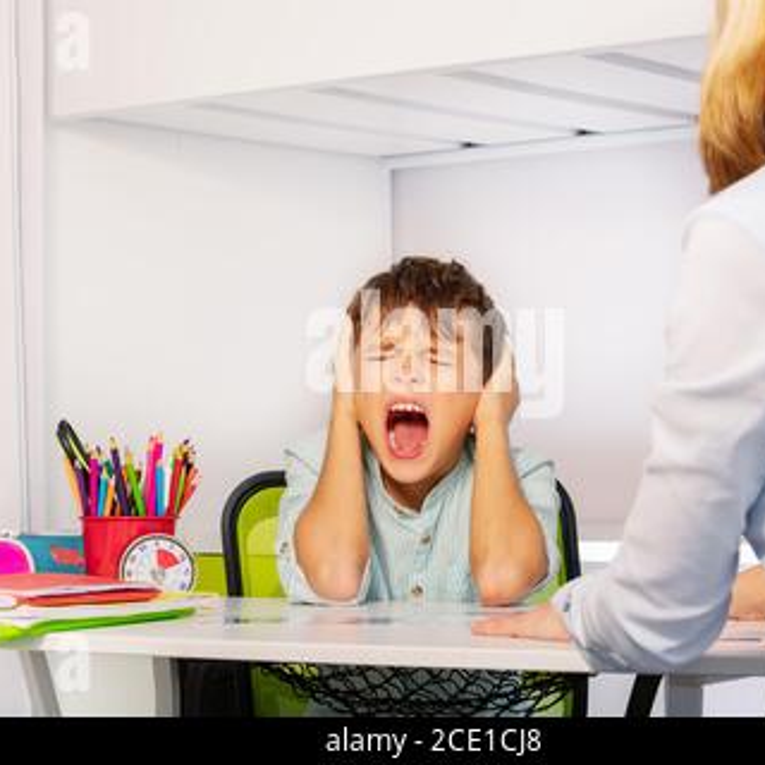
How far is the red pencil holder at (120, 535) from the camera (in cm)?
182.0
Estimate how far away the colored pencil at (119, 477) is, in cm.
185.7
